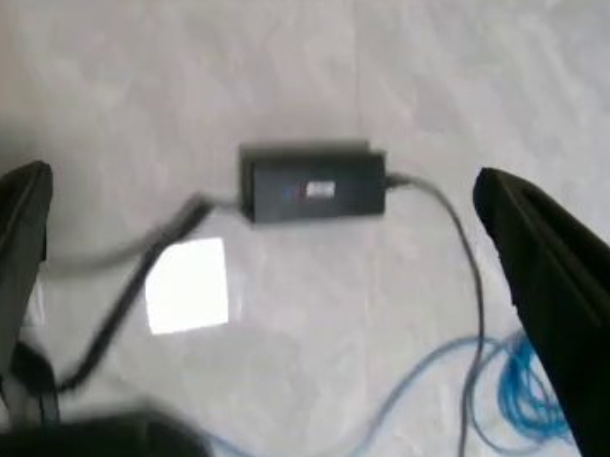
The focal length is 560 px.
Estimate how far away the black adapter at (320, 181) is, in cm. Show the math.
True span ~ 21.2 cm
Edge pixels: (242, 185), (384, 178)
Span in the image = sqrt((384 - 242)**2 + (185 - 178)**2) = 142 px
Distance from the camera = focal length * true span / span in the image = 560 * 21.2 / 142 = 83.6 cm
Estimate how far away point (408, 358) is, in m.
0.948
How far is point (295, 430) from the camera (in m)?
0.919
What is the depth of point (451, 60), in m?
0.878
